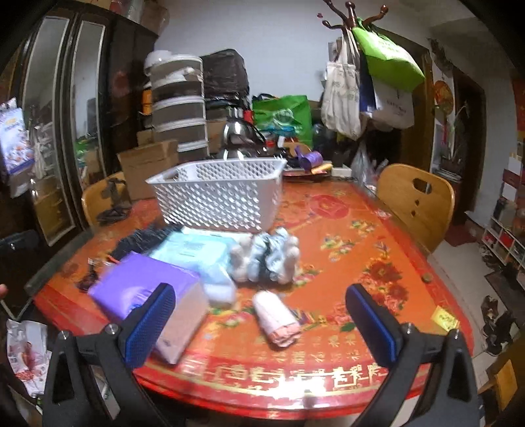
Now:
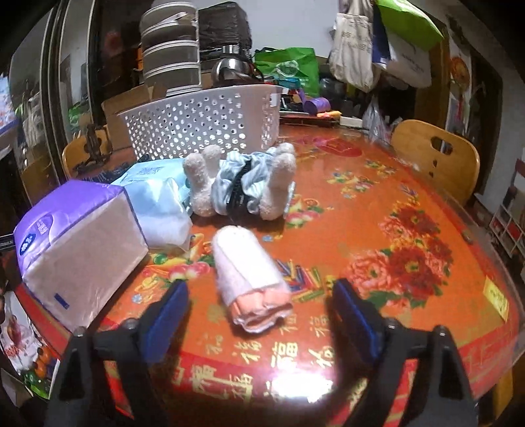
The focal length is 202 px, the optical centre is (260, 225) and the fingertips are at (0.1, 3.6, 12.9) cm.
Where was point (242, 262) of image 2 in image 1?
[274, 312]
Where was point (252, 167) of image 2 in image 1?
[271, 251]
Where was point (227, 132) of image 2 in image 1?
[246, 211]
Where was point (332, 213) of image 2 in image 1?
[323, 274]
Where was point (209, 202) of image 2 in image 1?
[245, 275]
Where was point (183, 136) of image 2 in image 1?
[209, 211]
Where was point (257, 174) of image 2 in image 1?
[276, 257]
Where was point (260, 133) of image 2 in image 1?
[270, 210]
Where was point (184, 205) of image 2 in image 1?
[230, 276]
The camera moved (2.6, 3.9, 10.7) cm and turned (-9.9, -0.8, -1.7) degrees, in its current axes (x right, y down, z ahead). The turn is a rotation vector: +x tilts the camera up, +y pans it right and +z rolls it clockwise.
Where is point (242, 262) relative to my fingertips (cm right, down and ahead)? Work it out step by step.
In image 1: (274, 312)
Lens distortion: small
Corrected for the turn = (274, 312) rotated by (9.9, 0.8, 1.7) degrees = (274, 274)
Parallax in x = 274 - 242 = 32 px
Pixels from centre = 274 - 260 = 14 px
Depth = (focal length * move right - pixels from centre * move ahead) / parallax = (202 * 2.6 - 14 * 10.7) / 32 = (525.2 - 149.8) / 32 = 375.4 / 32 = 11.7 cm
Right of the camera = (x - centre x) * depth / focal length = (242 - 260) * 11.7 / 202 = -1.0 cm
Down from the camera = (y - centre y) * depth / focal length = (262 - 225) * 11.7 / 202 = 2.1 cm
From the fingertips = (right, down, depth) - fingertips = (-1.0, 2.1, 11.7) - (0.1, 3.6, 12.9) = (-1.1, -1.5, -1.2) cm
If I closed now, would that point be between the fingertips? maybe
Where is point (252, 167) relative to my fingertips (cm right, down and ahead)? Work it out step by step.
In image 1: (271, 251)
Lens distortion: small
Corrected for the turn = (271, 251) rotated by (9.9, 0.8, 1.7) degrees = (273, 216)
Parallax in y = 216 - 167 = 49 px
Pixels from centre = 216 - 225 = -9 px
Depth = (focal length * move down - pixels from centre * move ahead) / parallax = (202 * 3.9 - (-9) * 10.7) / 49 = (787.8 - (-96.3)) / 49 = 884.1 / 49 = 18.0 cm
Right of the camera = (x - centre x) * depth / focal length = (252 - 260) * 18.0 / 202 = -0.7 cm
Down from the camera = (y - centre y) * depth / focal length = (167 - 225) * 18.0 / 202 = -5.2 cm
From the fingertips = (right, down, depth) - fingertips = (-0.7, -5.2, 18.0) - (0.1, 3.6, 12.9) = (-0.8, -8.8, 5.1) cm
If I closed now, would that point be between the fingertips? no
